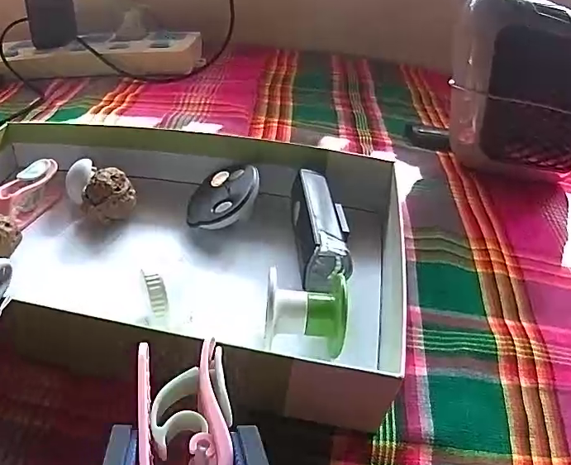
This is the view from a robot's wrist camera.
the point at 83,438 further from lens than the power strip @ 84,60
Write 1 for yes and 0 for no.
0
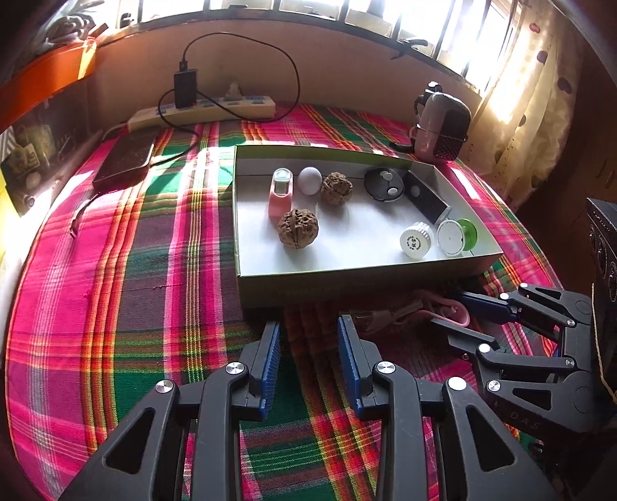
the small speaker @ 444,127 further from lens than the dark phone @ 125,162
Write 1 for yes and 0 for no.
1
